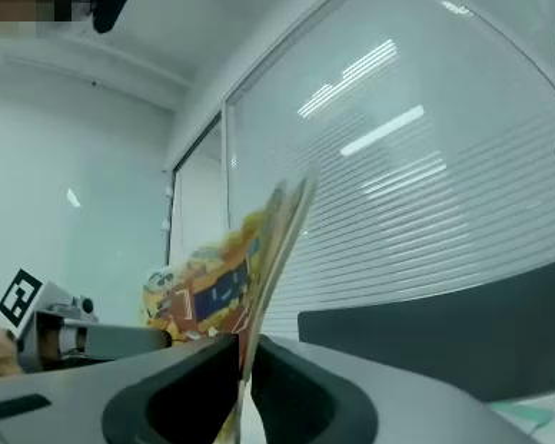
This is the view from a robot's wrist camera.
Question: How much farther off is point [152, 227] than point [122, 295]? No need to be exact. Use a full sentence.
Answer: With point [122, 295] set to zero depth, point [152, 227] sits at 0.3 m.

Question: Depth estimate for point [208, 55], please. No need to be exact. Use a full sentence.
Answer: In this image, the depth of point [208, 55] is roughly 2.0 m.

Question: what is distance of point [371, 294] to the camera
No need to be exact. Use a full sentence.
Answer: Point [371, 294] lies at roughly 0.5 m from the camera.

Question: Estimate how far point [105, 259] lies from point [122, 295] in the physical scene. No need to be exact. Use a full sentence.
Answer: The segment joining point [122, 295] and point [105, 259] has a length of 0.3 m.

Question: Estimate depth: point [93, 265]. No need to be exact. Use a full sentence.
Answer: Point [93, 265] lies at roughly 1.2 m from the camera.

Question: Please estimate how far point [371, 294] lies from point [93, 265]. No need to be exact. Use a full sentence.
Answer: Point [371, 294] and point [93, 265] sit about 1.8 m from each other.

